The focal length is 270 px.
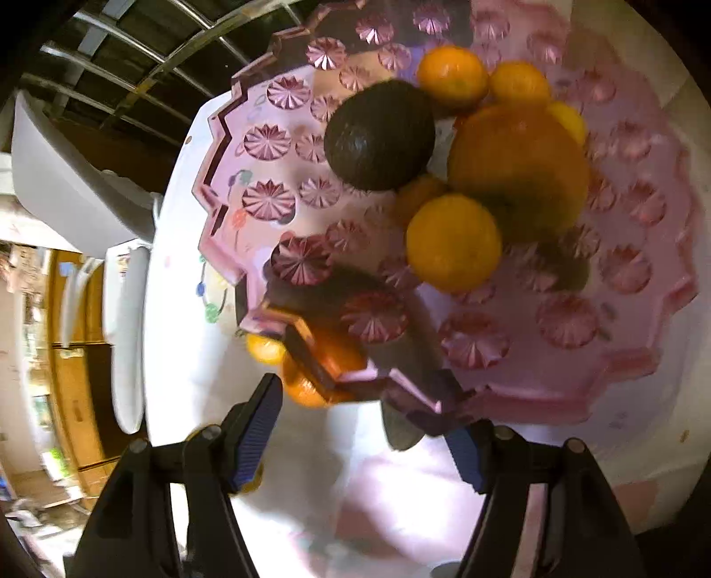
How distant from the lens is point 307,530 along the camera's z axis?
17.1 centimetres

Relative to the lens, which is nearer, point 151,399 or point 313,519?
point 313,519

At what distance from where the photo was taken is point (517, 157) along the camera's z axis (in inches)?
3.08

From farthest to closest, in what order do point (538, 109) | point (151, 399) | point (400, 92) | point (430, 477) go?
point (151, 399) > point (430, 477) > point (400, 92) > point (538, 109)

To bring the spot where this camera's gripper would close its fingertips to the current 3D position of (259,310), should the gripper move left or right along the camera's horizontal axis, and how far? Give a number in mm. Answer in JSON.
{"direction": "left", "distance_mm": 40}

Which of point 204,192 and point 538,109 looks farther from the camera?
point 204,192

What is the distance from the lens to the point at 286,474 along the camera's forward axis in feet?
0.58

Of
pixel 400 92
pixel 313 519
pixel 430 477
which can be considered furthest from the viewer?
pixel 313 519

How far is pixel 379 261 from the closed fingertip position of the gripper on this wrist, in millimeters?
60

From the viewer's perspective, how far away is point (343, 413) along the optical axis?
16.4 cm

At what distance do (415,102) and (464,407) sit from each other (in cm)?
14.1

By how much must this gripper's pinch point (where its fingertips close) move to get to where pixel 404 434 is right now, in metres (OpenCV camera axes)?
(0.025, 0.033, 0.005)

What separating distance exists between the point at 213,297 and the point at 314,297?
13.2 cm

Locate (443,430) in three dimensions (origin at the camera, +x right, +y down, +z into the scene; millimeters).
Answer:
(28, 40, 78)

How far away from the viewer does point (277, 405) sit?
4.23 inches

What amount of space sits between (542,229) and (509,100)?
0.09 m

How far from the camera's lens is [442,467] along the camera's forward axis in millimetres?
142

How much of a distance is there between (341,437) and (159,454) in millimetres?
121

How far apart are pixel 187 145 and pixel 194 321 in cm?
21.6

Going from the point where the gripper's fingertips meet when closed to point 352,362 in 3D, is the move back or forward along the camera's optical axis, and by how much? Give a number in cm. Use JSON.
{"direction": "back", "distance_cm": 3.4}

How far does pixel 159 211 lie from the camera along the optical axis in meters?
0.33

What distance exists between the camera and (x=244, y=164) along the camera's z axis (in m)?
0.13

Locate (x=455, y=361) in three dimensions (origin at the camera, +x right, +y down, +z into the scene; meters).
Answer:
(0.036, 0.020, 0.094)

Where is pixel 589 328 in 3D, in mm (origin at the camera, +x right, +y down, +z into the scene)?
(89, 9, 76)

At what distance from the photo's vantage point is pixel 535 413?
6.9 centimetres

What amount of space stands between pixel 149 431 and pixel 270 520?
0.20 metres

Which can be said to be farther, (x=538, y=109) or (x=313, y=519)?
(x=313, y=519)
